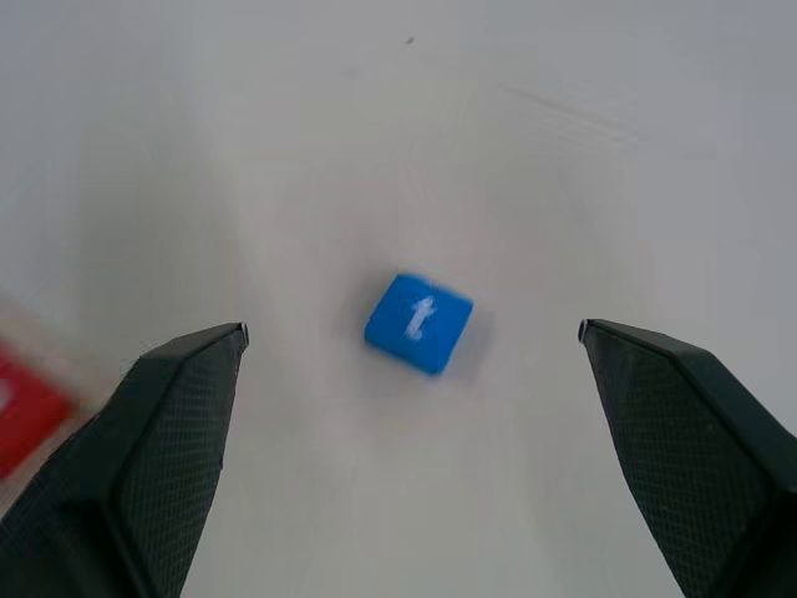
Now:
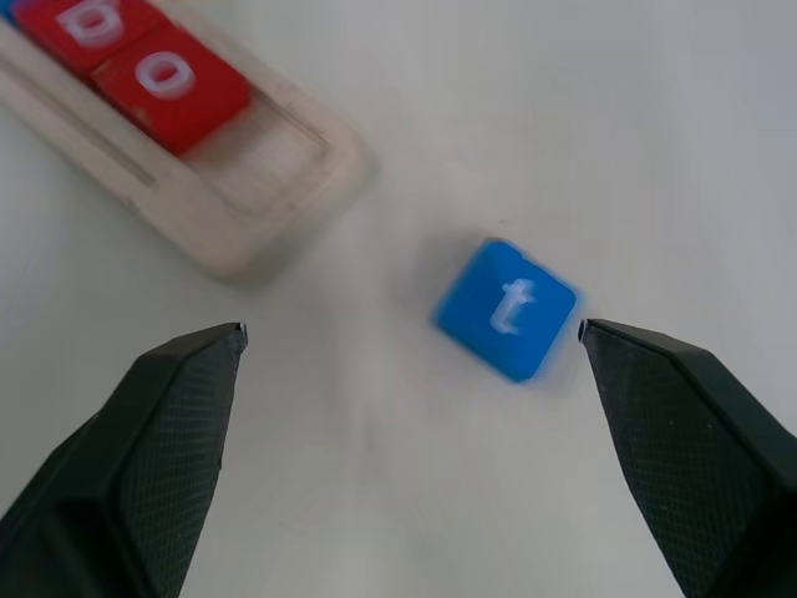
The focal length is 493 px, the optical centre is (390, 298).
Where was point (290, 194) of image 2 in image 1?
hidden
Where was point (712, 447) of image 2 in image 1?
on the gripper
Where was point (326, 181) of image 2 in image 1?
hidden
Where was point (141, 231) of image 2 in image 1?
out of view
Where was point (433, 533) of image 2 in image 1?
out of view
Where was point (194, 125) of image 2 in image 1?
[30, 429]
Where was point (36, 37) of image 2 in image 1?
out of view
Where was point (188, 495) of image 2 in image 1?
on the gripper
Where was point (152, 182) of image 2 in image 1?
out of view
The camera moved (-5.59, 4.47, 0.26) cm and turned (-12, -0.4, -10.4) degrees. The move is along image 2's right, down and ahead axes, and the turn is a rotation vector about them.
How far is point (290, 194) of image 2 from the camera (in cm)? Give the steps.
Same point in image 1: hidden, so can't triangulate
Depth ≈ 16.8 cm
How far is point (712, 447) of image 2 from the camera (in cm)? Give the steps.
Same point in image 1: it moves with the camera, so can't triangulate
Depth ≈ 6.3 cm
